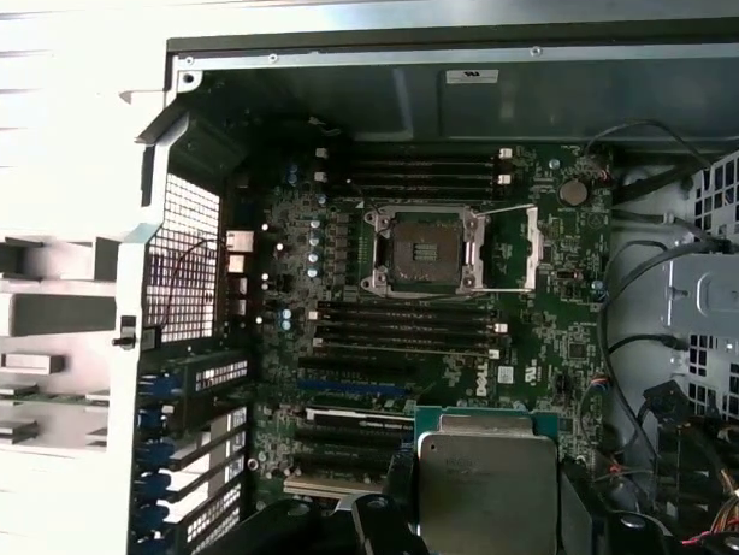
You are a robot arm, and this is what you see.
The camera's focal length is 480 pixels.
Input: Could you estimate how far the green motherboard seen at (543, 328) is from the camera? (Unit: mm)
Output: 373 mm.
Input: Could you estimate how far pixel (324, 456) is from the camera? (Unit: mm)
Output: 393 mm.
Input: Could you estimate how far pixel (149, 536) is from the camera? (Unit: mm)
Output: 294 mm.
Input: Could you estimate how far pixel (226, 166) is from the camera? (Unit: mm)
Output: 367 mm.
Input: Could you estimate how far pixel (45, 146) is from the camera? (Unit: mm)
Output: 481 mm.
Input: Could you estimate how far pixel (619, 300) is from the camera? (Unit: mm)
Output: 373 mm.
